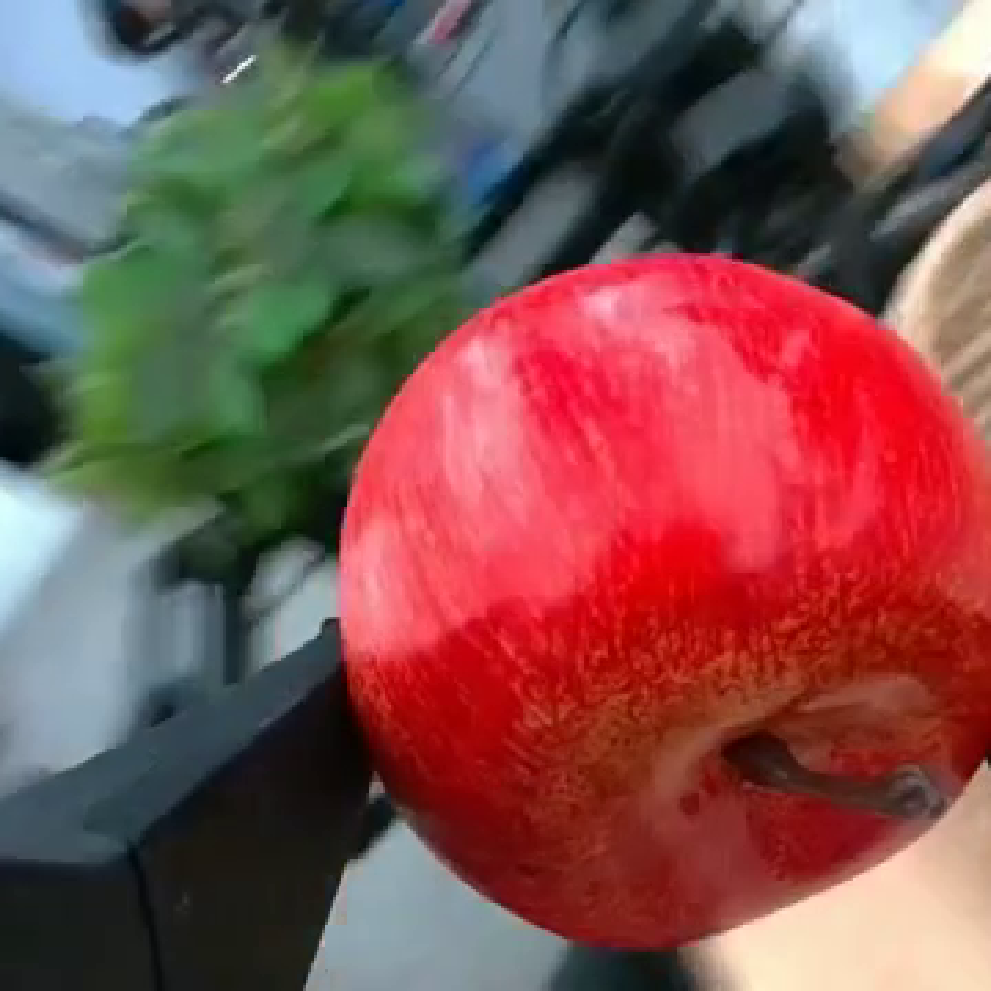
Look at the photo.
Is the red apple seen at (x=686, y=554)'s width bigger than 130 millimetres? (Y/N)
N

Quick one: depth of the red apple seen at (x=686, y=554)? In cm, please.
7.5 centimetres

